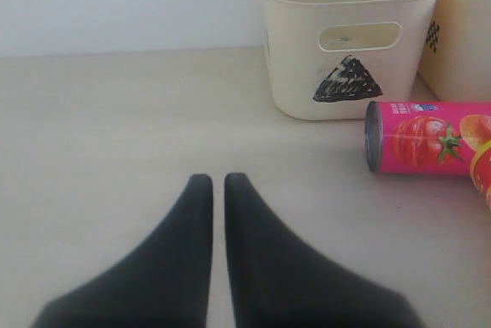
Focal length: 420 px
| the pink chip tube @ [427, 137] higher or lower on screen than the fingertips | higher |
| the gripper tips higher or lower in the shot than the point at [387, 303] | higher |
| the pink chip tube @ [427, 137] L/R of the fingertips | right |
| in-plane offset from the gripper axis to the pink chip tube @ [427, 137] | 17.7 cm to the right; 8.0 cm down |
